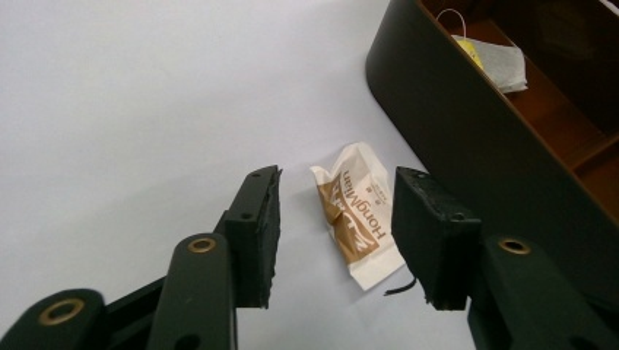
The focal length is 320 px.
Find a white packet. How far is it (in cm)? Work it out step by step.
Location: (354, 185)
Edges: (343, 151), (380, 278)
Apparent size = sqrt((380 - 343)^2 + (278 - 151)^2) = 132 px
Physical size ≈ 6.6 cm
Depth = focal length * physical size / apparent size = 320 * 6.6 / 132 = 16.0 cm
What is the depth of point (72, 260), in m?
0.130
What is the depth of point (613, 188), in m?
0.183
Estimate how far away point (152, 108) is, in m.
0.165
